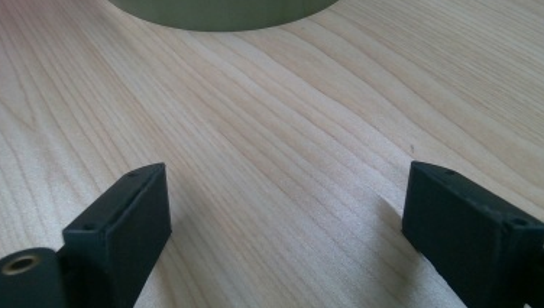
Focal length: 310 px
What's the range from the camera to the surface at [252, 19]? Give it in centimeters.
The depth of the surface at [252, 19] is 14.4 centimeters.
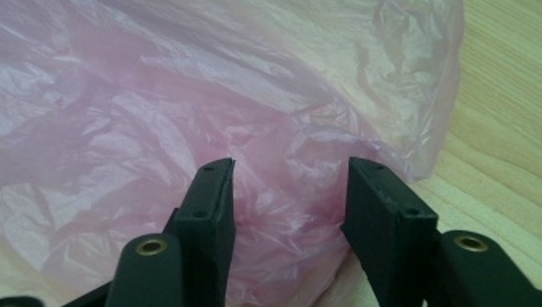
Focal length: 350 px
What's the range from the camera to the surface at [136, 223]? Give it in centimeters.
The depth of the surface at [136, 223] is 9.5 centimeters.
